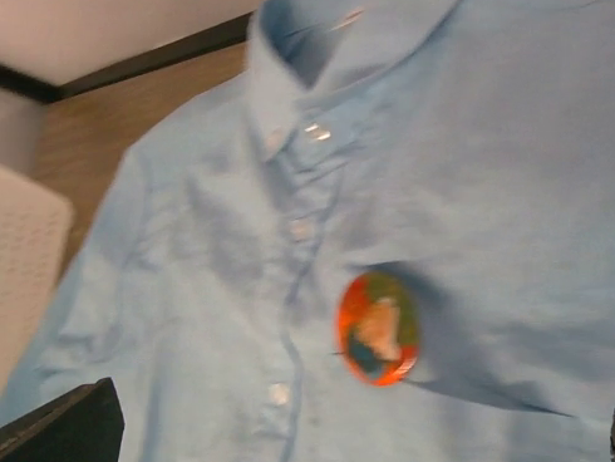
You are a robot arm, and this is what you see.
Query: Is moving up or moving down in the wrist cam view what aims the gripper at the shirt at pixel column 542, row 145? Reply in plain English.
Result: In this camera frame, the fingers aim at the shirt once they move up.
Query: how much further does the gripper need to advance to be level with the tiny orange-red round brooch
Measure in centimeters. Reply in plain English.
Result: Ignoring sideways offset, the tiny orange-red round brooch is ahead of the fingertips along the gripper's pointing direction by 9.0 cm.
Query: how much to nudge the hand left or right for the shirt
Measure in centimeters. Reply in plain English.
Result: Lining my fingers up with the shirt takes a sideways move of 6.7 cm to the right.
Query: What's the depth of the shirt in this frame in centimeters? Reply in plain English.
Result: The estimated depth of the shirt from the camera is 20.8 cm.
